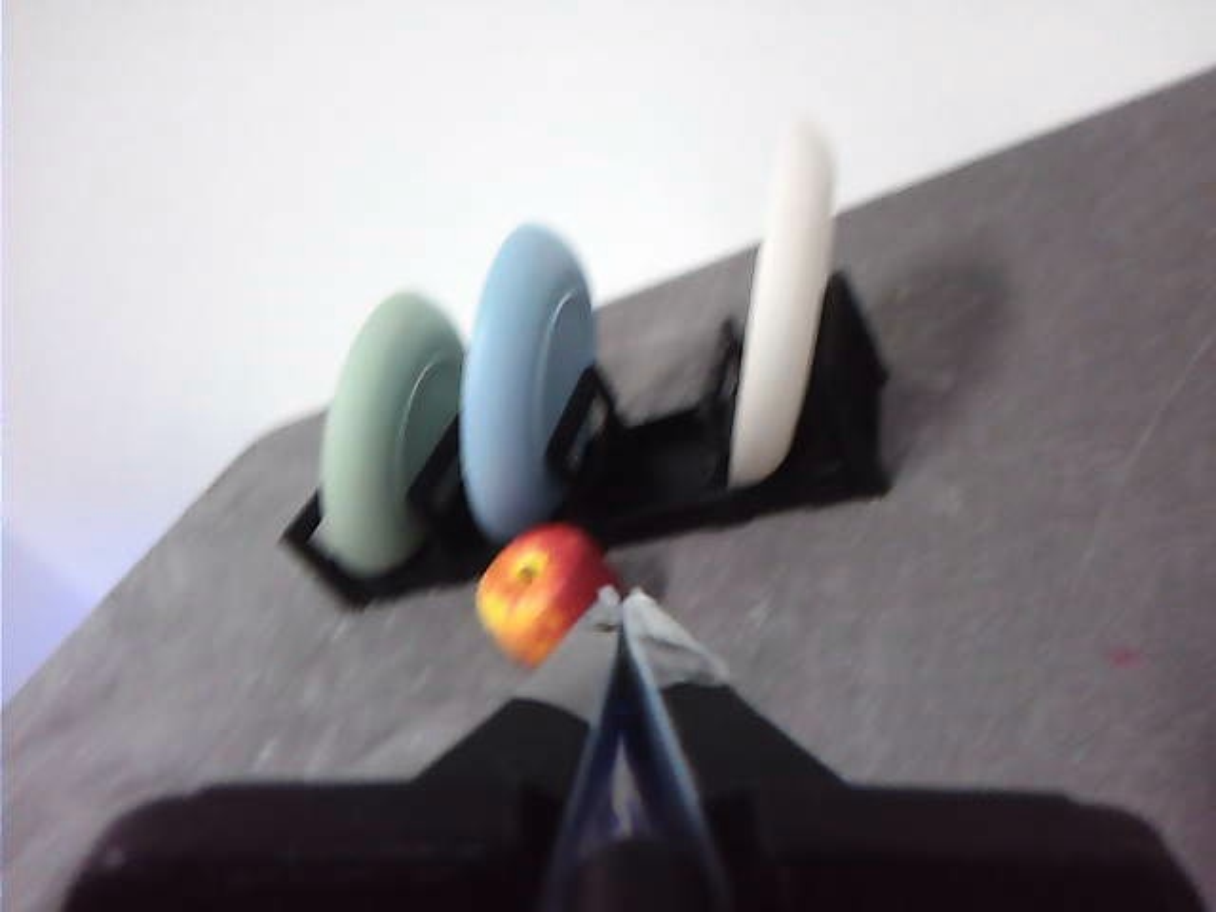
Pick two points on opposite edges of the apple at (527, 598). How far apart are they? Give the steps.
True size ≈ 7.0 cm
Endpoints: (492, 636), (588, 536)
Apparent size = sqrt((588 - 492)^2 + (636 - 536)^2) = 139 px
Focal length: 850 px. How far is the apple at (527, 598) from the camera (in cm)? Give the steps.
Depth = focal length * true size / apparent size = 850 * 7.0 / 139 = 42.8 cm
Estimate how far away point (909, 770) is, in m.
0.324
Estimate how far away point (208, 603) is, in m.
0.767
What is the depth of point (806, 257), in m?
0.378
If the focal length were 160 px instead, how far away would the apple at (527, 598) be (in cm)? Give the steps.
Depth = focal length * true size / apparent size = 160 * 7.0 / 139 = 8.1 cm
